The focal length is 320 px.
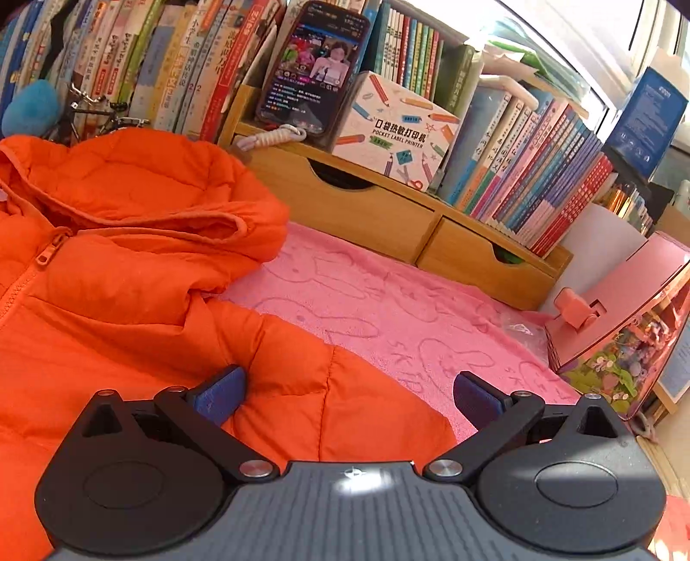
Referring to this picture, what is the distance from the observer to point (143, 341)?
11.1 centimetres

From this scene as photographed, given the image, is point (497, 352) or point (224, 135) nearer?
point (224, 135)

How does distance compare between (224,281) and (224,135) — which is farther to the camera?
(224,135)

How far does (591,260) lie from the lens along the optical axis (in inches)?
15.15

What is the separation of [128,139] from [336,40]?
0.23 m

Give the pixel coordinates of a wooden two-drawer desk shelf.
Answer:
[388, 215]

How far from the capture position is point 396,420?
134mm

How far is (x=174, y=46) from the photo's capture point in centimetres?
23.1

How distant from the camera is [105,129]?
0.24 metres

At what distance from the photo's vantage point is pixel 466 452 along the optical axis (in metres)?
0.06

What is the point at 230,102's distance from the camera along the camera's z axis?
0.26m

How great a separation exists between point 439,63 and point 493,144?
0.12m

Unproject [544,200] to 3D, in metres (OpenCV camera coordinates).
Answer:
(0.286, -0.144, 0.406)

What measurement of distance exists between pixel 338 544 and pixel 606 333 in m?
0.39

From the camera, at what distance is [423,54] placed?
304mm

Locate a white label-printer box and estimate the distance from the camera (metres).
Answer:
(392, 133), 0.295 metres

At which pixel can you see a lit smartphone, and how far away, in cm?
(311, 69), 26.8 cm

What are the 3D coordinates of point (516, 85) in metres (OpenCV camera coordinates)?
(0.197, -0.253, 0.288)

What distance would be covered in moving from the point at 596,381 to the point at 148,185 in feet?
1.73

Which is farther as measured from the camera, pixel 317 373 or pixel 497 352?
pixel 497 352
